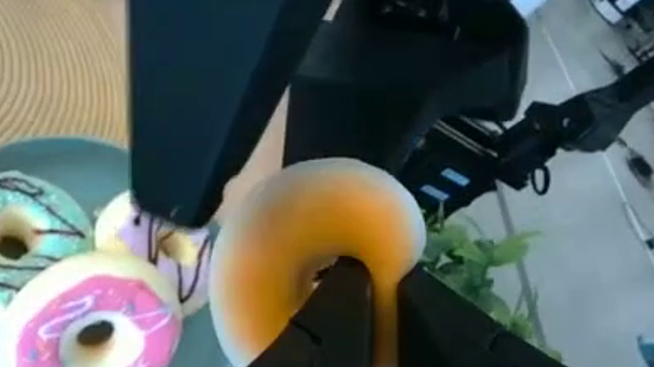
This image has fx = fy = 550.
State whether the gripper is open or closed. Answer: The gripper is closed around part of a donut.
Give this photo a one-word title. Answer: Donuts
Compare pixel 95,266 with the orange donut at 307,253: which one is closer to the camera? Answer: the orange donut at 307,253
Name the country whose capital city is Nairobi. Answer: Kenya
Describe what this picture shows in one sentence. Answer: A black gripper holds an orange-glazed donut near a plate of colourful iced donuts, with a green plant and a robot arm in the background.
